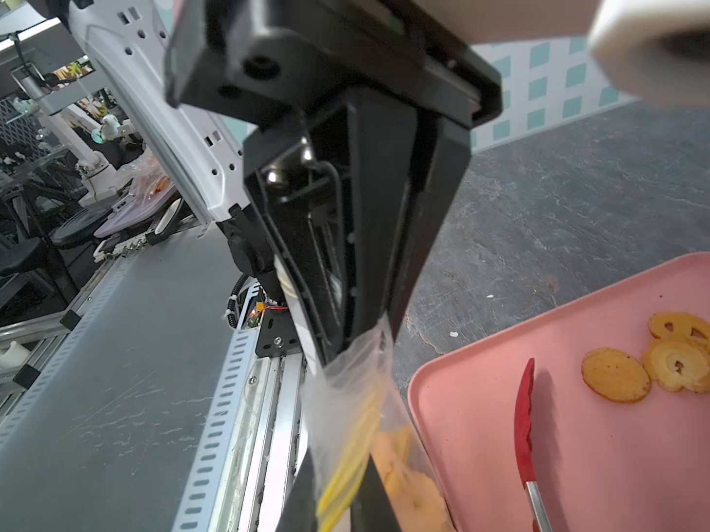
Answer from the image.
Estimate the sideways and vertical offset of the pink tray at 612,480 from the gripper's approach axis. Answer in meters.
right 0.180m, then down 0.118m
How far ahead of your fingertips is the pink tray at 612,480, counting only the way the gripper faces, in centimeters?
7.9cm
